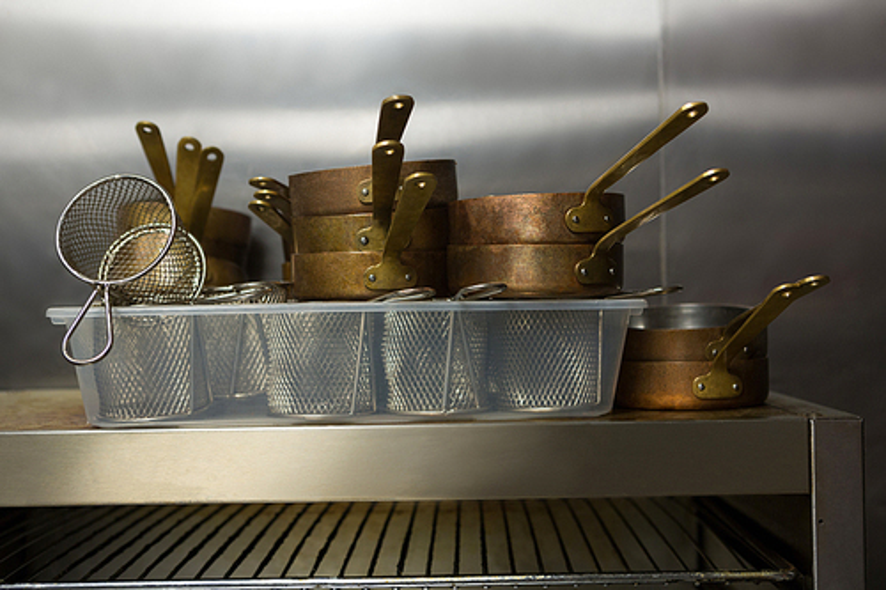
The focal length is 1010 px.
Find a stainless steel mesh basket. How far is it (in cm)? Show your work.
Location: (436, 358)
Opposite edges: (403, 413), (482, 286)
Size in the image = √((482 − 403)² + (413 − 286)²) = 150 px
Physical size ≈ 13.2 cm
Depth = focal length × physical size ÷ size in the image = 1010 × 13.2 ÷ 150 = 88.9 cm
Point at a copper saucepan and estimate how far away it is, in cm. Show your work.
Location: (562, 257)
Opposite edges: (452, 289), (725, 176)
Size in the image = √((725 − 452)² + (289 − 176)²) = 295 px
Physical size ≈ 26.0 cm
Depth = focal length × physical size ÷ size in the image = 1010 × 26.0 ÷ 295 = 89.0 cm
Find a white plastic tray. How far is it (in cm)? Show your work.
Location: (349, 358)
Opposite edges: (78, 369), (621, 353)
Size in the image = √((621 − 78)² + (369 − 353)²) = 543 px
Physical size ≈ 47.6 cm
Depth = focal length × physical size ÷ size in the image = 1010 × 47.6 ÷ 543 = 88.5 cm
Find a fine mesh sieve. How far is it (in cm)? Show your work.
Location: (126, 250)
Opposite edges: (108, 351), (119, 174)
Size in the image = √((119 − 108)² + (351 − 174)²) = 177 px
Physical size ≈ 16.7 cm
Depth = focal length × physical size ÷ size in the image = 1010 × 16.7 ÷ 177 = 95.3 cm
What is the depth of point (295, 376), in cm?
88.1
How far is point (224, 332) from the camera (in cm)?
89.7
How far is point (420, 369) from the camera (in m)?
0.880
